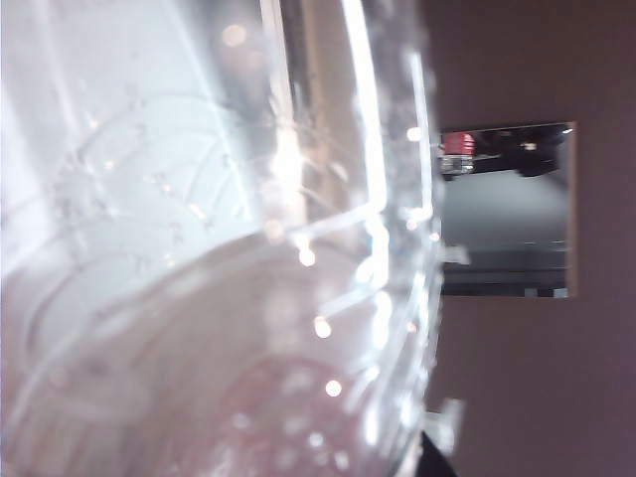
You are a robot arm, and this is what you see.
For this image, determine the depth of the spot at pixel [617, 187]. ~47.8 cm
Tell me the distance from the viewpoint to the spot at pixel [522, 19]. ~46.9 cm
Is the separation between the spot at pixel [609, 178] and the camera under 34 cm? no
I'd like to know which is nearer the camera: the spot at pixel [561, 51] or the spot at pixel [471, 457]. the spot at pixel [561, 51]
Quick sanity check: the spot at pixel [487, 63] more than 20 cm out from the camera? yes
